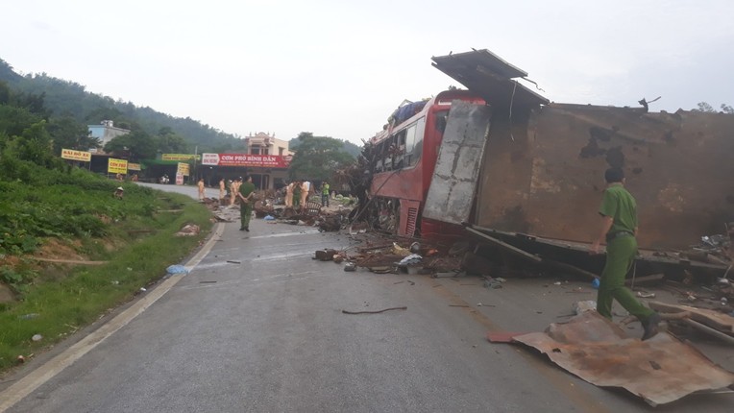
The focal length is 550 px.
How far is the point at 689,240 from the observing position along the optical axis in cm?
887

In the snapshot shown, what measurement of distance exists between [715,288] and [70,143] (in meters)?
76.3

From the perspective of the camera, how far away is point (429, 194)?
1004 centimetres

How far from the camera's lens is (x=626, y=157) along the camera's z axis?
29.8 ft

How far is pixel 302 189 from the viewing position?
90.4 ft

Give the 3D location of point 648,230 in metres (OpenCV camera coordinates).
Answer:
(4.58, 0.40, 8.96)

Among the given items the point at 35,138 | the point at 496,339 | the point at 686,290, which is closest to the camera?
the point at 496,339

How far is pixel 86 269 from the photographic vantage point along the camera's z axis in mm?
9164

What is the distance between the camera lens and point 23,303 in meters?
6.68

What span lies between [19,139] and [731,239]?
26630 millimetres

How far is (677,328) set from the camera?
545 cm

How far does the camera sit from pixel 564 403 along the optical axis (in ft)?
12.7

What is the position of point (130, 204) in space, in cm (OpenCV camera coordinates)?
(-867, -9, 2014)

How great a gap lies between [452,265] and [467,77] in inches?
127

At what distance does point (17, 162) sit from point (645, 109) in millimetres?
19965

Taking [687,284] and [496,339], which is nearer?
[496,339]

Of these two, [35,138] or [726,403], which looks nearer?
[726,403]

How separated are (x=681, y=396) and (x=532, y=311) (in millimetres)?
2885

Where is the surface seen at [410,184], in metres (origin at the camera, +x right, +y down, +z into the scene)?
(0.99, -0.49, 12.51)

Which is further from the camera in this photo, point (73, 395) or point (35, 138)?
point (35, 138)

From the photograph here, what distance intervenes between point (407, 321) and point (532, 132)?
469cm

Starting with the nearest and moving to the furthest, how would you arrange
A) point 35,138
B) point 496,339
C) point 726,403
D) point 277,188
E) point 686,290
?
point 726,403 < point 496,339 < point 686,290 < point 35,138 < point 277,188

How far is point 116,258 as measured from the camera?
10.3 meters
